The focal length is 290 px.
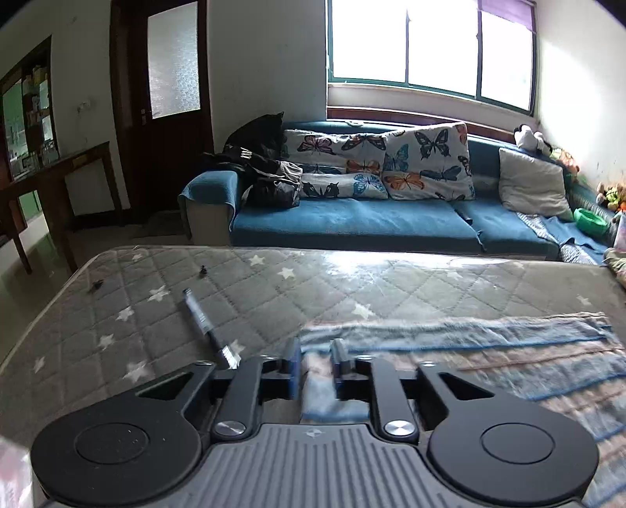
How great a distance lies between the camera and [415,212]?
52.39 inches

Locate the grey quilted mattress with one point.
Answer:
[351, 281]

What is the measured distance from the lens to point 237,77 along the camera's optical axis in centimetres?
152.7

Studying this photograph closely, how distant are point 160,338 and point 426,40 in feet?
9.396

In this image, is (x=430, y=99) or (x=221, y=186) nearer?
(x=221, y=186)

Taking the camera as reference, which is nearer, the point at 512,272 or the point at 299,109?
the point at 512,272

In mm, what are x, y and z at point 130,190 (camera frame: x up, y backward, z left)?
(697, -2015, 1553)

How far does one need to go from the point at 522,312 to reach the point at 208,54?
2123 mm

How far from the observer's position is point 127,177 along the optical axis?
1.951m

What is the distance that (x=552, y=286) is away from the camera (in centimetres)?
32.6

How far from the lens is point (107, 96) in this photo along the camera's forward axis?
1524mm

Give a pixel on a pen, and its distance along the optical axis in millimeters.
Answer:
[205, 326], 275 millimeters

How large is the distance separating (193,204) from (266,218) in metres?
0.327

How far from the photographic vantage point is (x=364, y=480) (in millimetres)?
45

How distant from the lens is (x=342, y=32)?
6.074 feet

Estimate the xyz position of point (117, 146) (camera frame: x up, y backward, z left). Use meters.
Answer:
(1.024, -1.777, 1.599)

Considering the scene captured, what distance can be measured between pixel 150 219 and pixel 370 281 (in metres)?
2.411

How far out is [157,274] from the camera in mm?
359

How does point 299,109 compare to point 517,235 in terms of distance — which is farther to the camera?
point 299,109

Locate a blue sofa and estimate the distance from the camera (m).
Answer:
[372, 222], 1.226 m
